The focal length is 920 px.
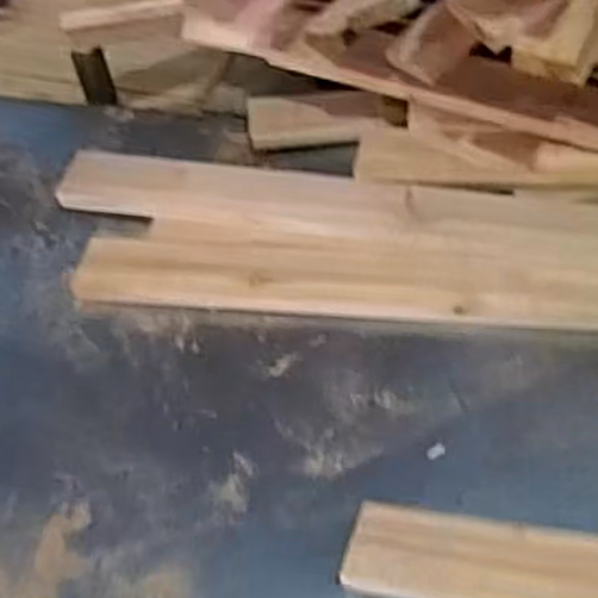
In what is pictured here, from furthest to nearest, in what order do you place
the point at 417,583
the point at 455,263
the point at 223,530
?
the point at 455,263 → the point at 223,530 → the point at 417,583

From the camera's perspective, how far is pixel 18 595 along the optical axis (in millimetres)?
681

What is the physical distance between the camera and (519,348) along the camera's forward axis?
29.86 inches

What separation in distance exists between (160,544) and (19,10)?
1150mm

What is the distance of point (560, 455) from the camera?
694mm

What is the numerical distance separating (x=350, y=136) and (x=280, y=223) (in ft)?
0.407

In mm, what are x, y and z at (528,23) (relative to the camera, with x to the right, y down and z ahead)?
(179, -215, 694)

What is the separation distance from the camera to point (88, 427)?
768 millimetres

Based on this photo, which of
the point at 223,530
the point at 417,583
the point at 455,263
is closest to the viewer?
the point at 417,583

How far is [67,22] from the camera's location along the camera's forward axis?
107.0cm

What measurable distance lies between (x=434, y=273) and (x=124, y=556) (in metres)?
0.341

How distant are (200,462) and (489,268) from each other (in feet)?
0.969

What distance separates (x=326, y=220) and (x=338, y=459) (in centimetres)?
23.0

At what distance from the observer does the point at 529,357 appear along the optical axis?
0.750 metres

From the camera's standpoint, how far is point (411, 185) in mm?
846

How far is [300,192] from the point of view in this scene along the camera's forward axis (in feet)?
2.816

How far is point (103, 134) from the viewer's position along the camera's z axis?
100.1cm

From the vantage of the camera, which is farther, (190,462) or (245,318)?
(245,318)

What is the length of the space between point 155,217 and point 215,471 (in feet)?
0.882

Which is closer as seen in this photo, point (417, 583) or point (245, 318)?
point (417, 583)

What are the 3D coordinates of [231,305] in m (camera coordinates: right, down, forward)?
(-0.057, 0.005, 0.812)

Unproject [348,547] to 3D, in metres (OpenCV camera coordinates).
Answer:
(0.036, 0.175, 0.655)

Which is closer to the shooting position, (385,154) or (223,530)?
(223,530)
